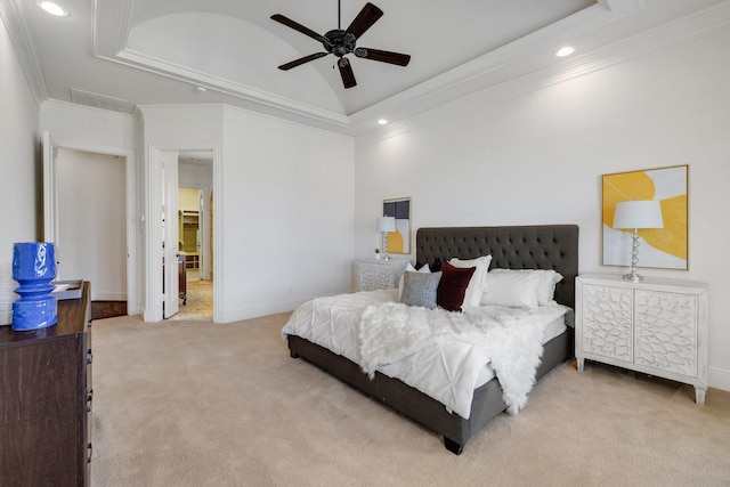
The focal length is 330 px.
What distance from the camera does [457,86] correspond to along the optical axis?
3799 millimetres

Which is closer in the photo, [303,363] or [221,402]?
[221,402]

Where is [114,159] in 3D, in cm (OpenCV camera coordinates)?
(-444, -150, 582)

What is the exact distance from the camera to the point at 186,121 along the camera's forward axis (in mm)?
4367

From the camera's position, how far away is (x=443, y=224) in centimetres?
444

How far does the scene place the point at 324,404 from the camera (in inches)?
94.7

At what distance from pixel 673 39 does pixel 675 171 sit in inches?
43.6

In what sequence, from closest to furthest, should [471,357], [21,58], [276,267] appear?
[471,357], [21,58], [276,267]

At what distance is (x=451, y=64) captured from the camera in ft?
12.3

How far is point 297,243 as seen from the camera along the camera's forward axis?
17.1 feet

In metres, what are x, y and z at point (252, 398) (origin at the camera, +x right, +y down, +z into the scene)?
(-0.85, 1.17, 2.48)

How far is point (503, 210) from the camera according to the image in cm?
383

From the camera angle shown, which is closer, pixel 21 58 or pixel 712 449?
pixel 712 449

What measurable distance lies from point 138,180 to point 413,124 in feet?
13.3

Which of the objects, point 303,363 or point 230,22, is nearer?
point 303,363

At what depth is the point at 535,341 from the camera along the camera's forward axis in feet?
8.00

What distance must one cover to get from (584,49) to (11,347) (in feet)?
14.3

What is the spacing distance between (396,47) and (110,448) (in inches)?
174

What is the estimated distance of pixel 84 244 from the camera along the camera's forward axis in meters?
5.72

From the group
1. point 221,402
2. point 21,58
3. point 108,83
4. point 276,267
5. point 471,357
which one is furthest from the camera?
point 276,267

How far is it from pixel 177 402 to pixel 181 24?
379 centimetres

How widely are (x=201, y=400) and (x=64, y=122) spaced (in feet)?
13.9

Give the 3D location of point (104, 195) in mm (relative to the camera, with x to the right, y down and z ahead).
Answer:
(-4603, -846, 5797)
